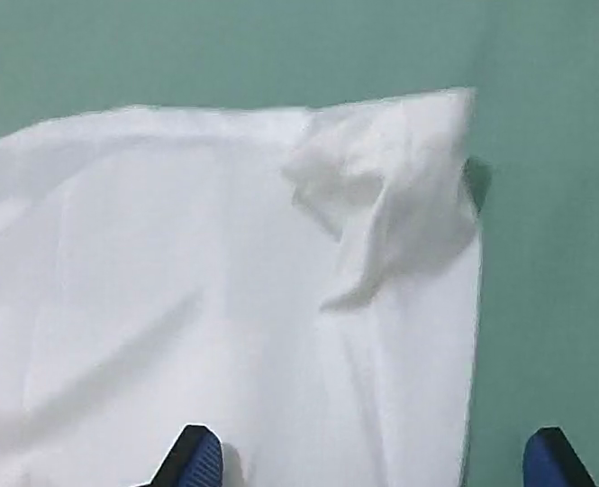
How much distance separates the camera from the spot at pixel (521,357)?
It's about 13.6 cm away.

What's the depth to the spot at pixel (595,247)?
The depth is 14.6 cm.

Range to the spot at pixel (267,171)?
Around 18.9 cm.

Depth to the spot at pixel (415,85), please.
The depth is 20.4 cm.

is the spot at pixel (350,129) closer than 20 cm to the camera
Yes.

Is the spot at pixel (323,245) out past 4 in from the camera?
Yes.

